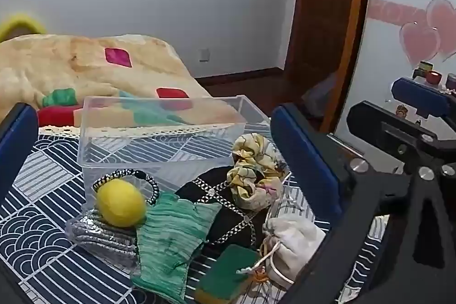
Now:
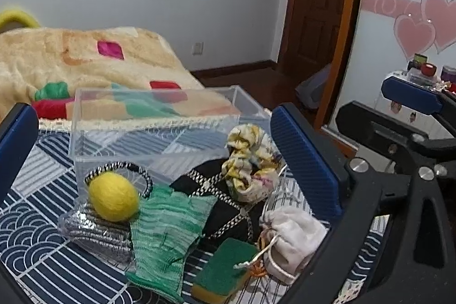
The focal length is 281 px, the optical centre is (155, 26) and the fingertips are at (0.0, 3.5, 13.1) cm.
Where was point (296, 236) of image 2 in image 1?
[298, 243]
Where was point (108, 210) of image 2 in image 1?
[115, 216]
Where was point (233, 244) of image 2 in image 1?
[235, 250]
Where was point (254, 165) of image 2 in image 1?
[258, 173]
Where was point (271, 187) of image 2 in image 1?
[274, 195]
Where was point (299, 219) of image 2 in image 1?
[301, 227]
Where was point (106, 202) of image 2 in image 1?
[114, 208]
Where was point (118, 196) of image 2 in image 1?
[125, 203]
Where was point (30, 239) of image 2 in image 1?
[37, 243]
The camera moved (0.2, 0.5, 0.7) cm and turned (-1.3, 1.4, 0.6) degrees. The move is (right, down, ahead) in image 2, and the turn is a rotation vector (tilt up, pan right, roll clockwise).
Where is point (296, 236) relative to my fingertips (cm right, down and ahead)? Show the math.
Same point in image 1: (298, 243)
Lens distortion: too large to triangulate
Depth by eye ≈ 17.2 cm
Right of the camera ≈ 12.5 cm
Down from the camera ≈ 18.6 cm
Offset = (right, down, depth) − fingertips = (12.5, 18.6, 17.2) − (0.0, 3.5, 13.1) = (12.5, 15.1, 4.1) cm
Is that point where the fingertips would close? no
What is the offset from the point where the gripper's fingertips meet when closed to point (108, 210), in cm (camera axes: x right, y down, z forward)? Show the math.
Same point in image 1: (115, 216)
Lens distortion: too large to triangulate
Depth by eye ≈ 20.1 cm
Right of the camera ≈ -4.1 cm
Down from the camera ≈ 15.9 cm
Offset = (right, down, depth) − fingertips = (-4.1, 15.9, 20.1) − (0.0, 3.5, 13.1) = (-4.1, 12.4, 7.0) cm
Is that point where the fingertips would close? no
